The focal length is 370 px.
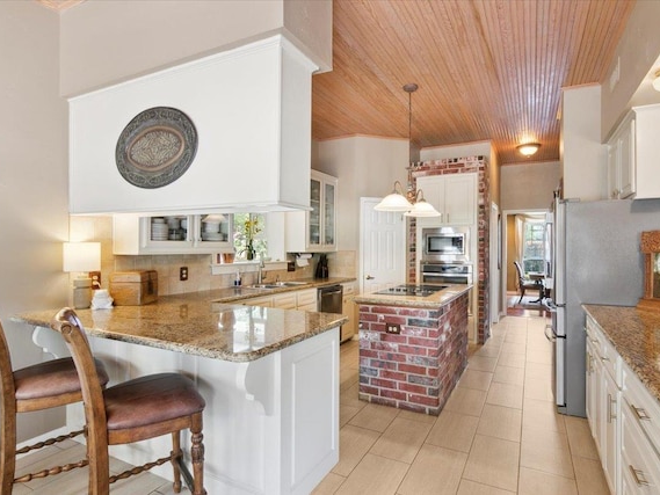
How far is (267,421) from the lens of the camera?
69.7 inches

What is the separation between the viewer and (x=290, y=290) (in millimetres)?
4005

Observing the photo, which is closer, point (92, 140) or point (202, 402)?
point (202, 402)

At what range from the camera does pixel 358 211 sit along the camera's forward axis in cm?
525

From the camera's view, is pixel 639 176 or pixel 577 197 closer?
pixel 639 176

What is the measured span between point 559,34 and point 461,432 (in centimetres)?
300

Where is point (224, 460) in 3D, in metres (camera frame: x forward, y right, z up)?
(1.92, -0.54, -1.10)

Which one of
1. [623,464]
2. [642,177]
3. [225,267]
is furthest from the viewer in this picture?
[225,267]

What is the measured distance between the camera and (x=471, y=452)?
2357mm

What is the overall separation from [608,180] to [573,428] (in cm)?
208

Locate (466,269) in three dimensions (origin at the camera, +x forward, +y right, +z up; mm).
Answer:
(5164, 1929, -310)

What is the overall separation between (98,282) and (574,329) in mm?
3595

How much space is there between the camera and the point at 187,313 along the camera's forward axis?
238 centimetres

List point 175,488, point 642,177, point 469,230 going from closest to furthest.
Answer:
point 175,488 < point 642,177 < point 469,230

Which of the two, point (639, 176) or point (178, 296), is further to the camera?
point (178, 296)

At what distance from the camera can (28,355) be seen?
98.5 inches

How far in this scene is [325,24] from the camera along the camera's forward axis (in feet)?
7.33

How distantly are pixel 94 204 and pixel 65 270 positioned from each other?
487 mm

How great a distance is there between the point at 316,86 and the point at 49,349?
3.06 metres

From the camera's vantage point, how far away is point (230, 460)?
6.24ft

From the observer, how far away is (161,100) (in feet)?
7.51

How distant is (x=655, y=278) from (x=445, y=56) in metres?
2.26

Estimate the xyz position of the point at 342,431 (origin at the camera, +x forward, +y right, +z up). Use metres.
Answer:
(2.64, 0.09, -1.31)
